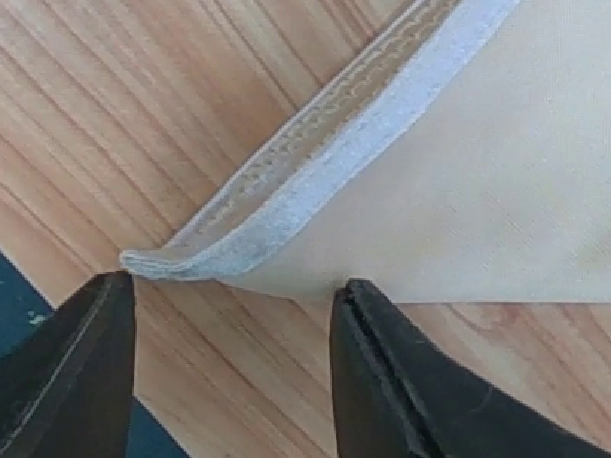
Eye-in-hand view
In the actual world, pixel <333, 246> is how far from pixel <110, 30>, in cm? A rough figure will do. Number only.
5
In the actual world, pixel <364, 195> is how far from pixel <196, 140>, in cm? A rough figure will do. Number only.
3
In the actual world, pixel <240, 275> is how far from pixel <292, 119>, in cm? A rough figure will do. Number only.
3
what depth is pixel <333, 246> at
In cm, please. A rough figure will do. Number only.
16
Quick one: depth of pixel <110, 30>, in cm? A rough figure will do. Number only.
15
distance from camera to pixel <34, 36>, in cm? A rough figure will do. Number only.
14
What's the depth to pixel <196, 140>, in cm? A rough figure will do. Number only.
15
